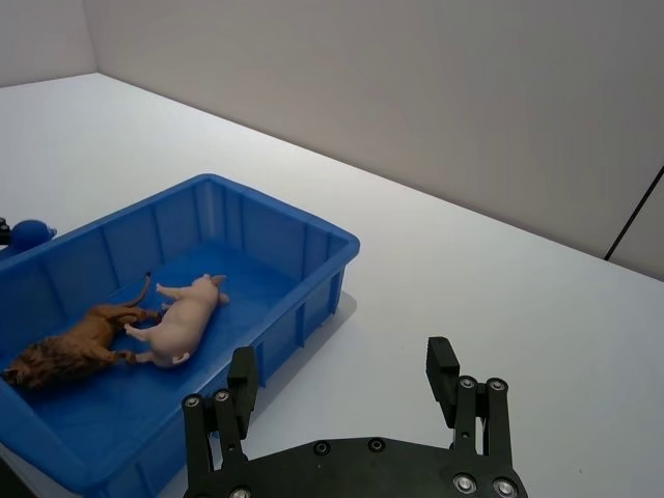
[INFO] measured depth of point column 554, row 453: 28.0 cm
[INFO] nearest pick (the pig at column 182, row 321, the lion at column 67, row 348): The lion
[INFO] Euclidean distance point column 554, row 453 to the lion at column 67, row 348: 33.5 cm
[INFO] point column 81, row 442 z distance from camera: 25.3 cm
